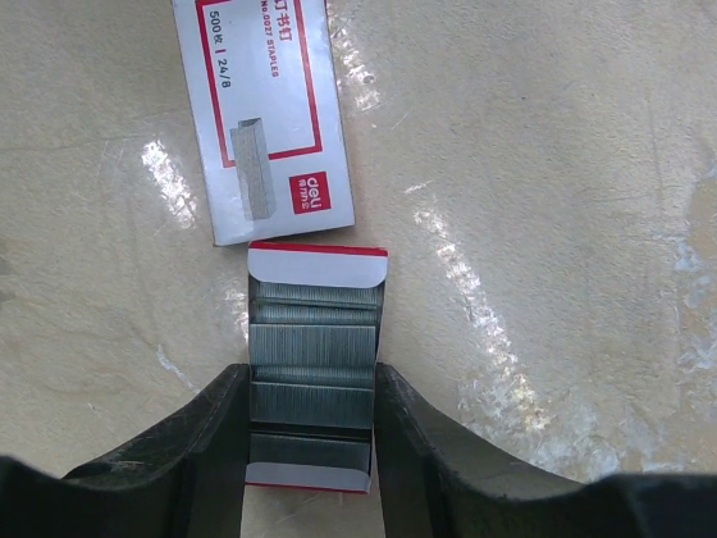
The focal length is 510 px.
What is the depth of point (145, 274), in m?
0.15
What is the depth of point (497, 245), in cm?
14.4
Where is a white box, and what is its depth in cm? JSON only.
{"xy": [257, 60], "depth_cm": 13.0}
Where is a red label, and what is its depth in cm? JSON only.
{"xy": [309, 188], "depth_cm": 13.4}
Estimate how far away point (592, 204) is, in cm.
14.1
